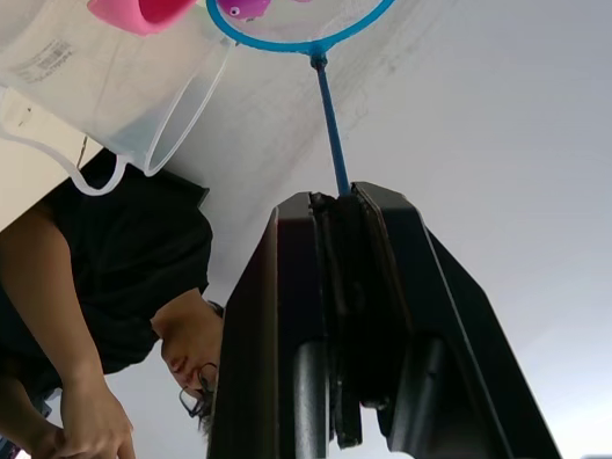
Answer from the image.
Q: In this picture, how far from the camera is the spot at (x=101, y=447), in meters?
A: About 0.593 meters
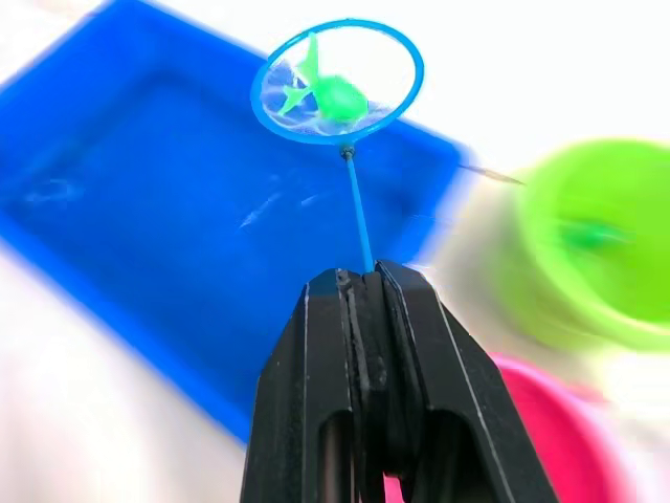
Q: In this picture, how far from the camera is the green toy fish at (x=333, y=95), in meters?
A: About 0.197 meters
